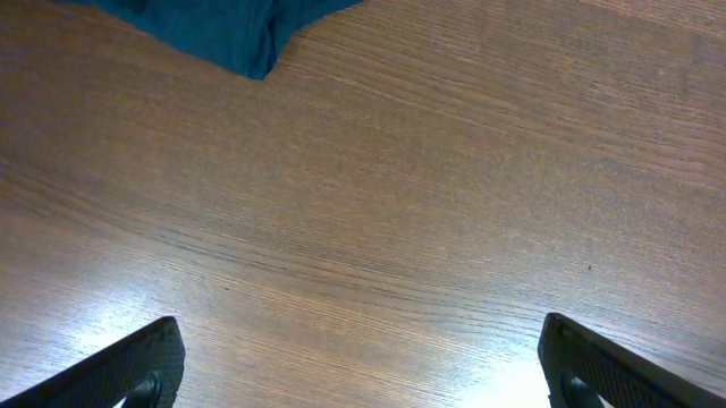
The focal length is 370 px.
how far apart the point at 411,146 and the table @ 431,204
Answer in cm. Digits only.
5.0
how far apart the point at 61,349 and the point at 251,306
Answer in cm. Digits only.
18.3
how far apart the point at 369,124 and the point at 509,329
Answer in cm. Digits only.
20.9
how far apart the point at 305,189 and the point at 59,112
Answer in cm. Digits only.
21.4
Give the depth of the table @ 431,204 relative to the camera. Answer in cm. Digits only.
30.0
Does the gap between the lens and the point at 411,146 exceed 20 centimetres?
yes
